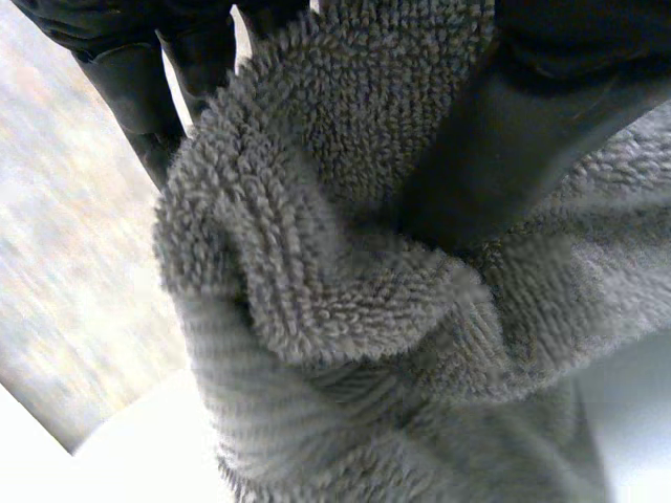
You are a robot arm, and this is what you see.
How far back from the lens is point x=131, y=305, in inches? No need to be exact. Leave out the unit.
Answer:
23
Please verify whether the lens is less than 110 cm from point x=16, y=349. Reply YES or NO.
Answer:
YES
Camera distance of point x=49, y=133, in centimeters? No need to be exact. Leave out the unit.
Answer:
54
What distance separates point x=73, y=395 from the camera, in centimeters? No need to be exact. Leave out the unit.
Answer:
59
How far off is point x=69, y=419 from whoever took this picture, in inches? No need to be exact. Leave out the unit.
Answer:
23
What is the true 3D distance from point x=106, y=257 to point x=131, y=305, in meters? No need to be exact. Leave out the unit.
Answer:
0.08
